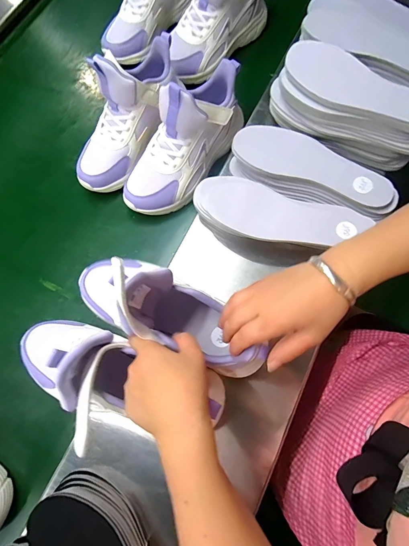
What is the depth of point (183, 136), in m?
0.412
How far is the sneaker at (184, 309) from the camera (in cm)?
36.2
